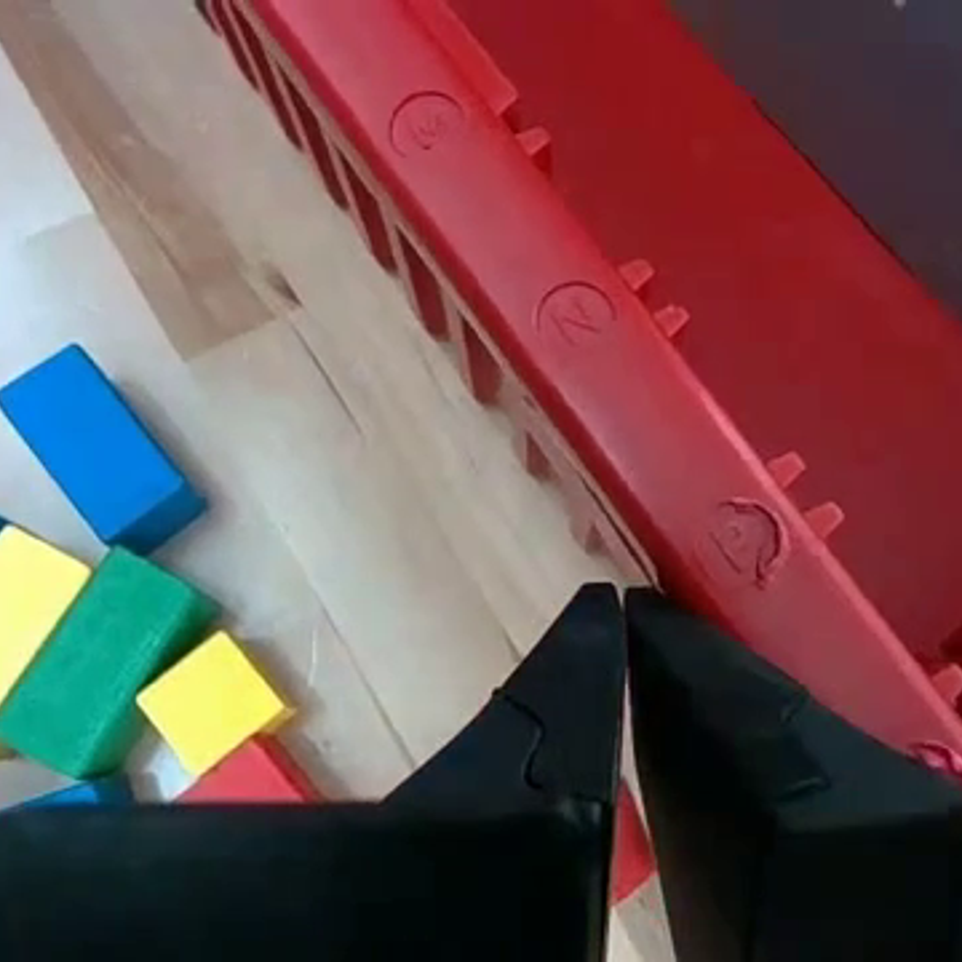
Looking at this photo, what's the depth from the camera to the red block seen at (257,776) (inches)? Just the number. 9.6
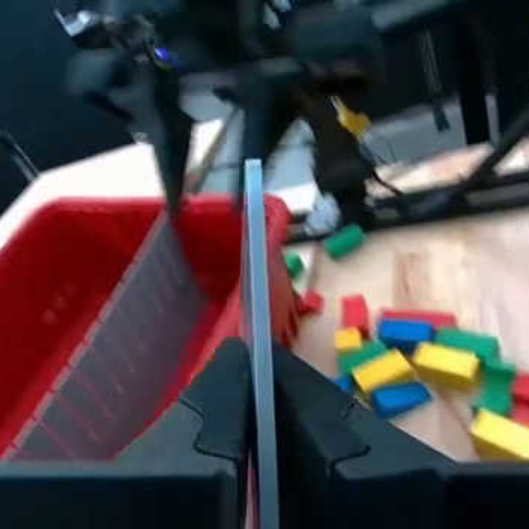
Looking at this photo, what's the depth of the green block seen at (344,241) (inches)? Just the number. 30.1
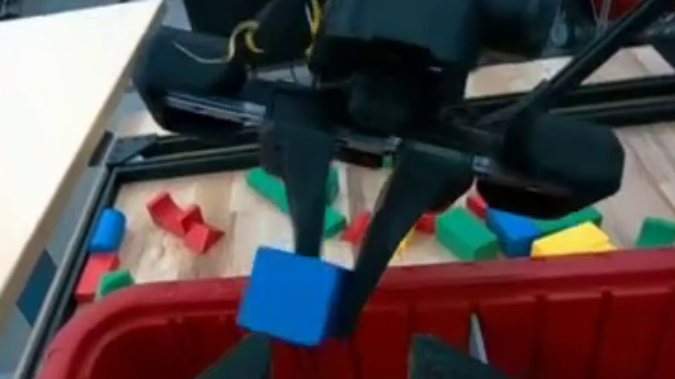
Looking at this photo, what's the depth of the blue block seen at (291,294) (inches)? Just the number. 8.6
